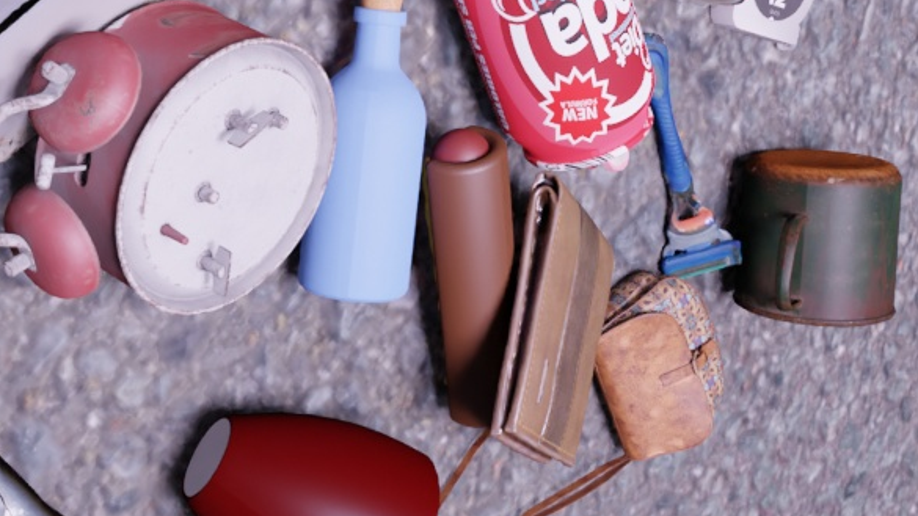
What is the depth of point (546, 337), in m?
0.656
